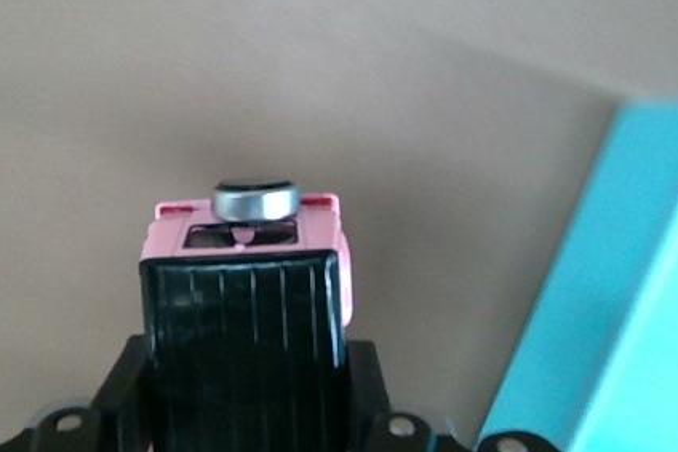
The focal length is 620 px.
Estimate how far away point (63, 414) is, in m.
0.120
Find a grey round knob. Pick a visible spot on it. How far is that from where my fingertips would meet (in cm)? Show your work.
Where the fingertips would meet: at (255, 374), depth ~ 16.4 cm
Grey round knob: at (240, 198), depth ~ 14.7 cm
Forward = object depth - fingertip depth = 14.7 - 16.4 = -1.7 cm
Right of the fingertips ~ -0.2 cm
Down from the fingertips ~ -4.8 cm
Total distance = sqrt(forward**2 + right**2 + down**2) = sqrt((-1.7)**2 + (-0.2)**2 + (-4.8)**2) = 5.1 cm
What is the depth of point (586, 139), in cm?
33.6
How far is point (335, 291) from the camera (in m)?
0.133
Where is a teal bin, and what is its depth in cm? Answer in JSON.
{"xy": [656, 366], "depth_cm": 35.2}
